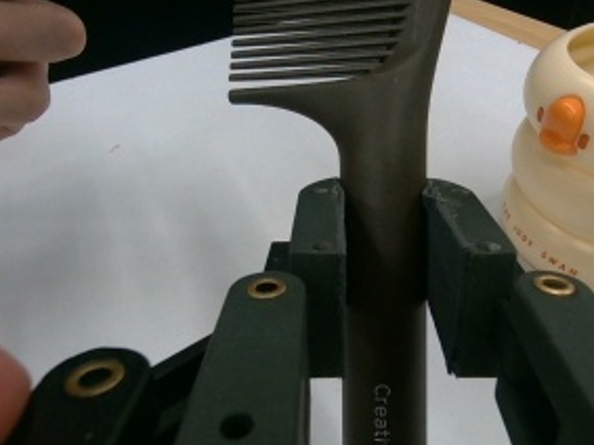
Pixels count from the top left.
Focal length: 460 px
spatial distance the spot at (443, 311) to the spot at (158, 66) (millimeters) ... 444
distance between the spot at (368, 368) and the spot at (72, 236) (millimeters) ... 243
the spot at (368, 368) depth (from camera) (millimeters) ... 93
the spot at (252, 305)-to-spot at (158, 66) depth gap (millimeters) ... 393
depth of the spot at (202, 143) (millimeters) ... 345
